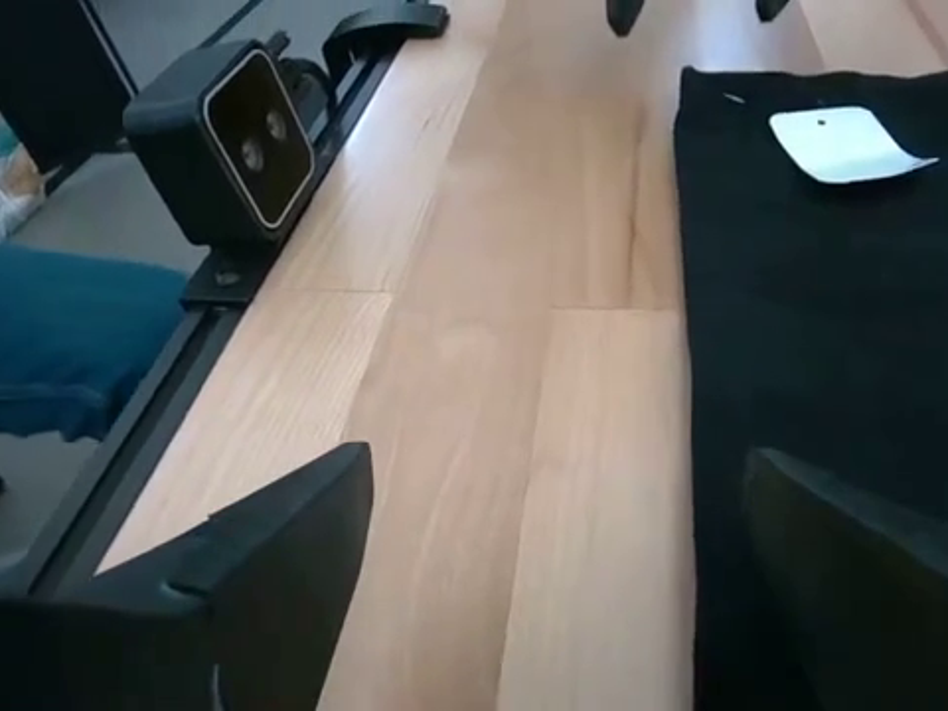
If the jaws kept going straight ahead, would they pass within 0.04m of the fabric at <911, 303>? no
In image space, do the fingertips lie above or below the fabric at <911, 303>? In the shot, the fingertips are below the fabric at <911, 303>.
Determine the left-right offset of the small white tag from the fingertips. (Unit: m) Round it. It's 0.10m right.
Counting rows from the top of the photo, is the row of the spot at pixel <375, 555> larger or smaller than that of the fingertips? The row number is larger for the spot at pixel <375, 555>.
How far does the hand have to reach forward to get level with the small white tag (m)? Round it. That'd be 0.12m.
